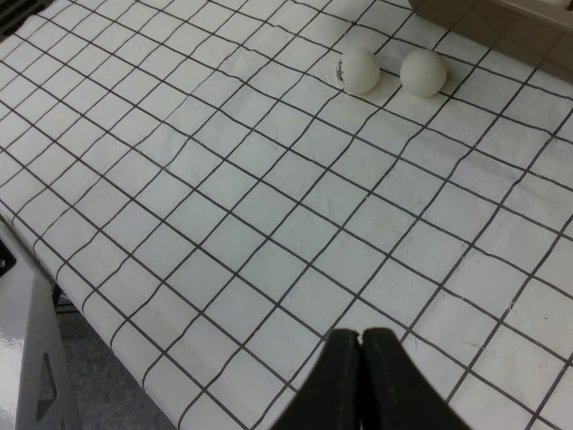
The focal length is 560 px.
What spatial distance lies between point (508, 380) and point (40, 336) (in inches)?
15.37

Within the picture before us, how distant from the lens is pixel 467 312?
14.94 inches

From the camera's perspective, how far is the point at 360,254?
433mm

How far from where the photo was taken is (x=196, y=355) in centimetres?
43.2

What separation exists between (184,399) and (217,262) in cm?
11.3

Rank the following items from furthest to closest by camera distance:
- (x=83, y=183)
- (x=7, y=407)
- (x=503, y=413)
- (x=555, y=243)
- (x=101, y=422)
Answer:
(x=101, y=422) > (x=83, y=183) > (x=7, y=407) > (x=555, y=243) > (x=503, y=413)

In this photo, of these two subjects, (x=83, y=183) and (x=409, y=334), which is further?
(x=83, y=183)

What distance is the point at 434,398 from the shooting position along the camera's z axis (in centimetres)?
8.4

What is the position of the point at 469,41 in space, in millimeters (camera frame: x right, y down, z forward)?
(172, -164, 521)

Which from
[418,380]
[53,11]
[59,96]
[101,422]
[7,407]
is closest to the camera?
[418,380]

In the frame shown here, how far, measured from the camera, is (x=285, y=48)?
60.4 cm

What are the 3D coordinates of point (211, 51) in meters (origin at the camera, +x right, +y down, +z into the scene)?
(-0.082, -0.181, 0.639)

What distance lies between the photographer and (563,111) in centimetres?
44.4

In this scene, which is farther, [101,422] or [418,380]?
[101,422]

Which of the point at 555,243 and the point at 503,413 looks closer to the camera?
the point at 503,413

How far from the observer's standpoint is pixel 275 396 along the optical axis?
0.393m

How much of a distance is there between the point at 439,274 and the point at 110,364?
1143 mm

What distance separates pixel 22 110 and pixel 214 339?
1.356 feet

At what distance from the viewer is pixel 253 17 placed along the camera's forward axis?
0.653 m

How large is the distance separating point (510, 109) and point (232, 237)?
26.0 cm

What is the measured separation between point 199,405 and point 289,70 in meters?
0.338

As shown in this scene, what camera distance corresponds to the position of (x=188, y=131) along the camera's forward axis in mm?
578

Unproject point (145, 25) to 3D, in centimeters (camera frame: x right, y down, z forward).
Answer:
(-17.0, -23.0, 71.0)
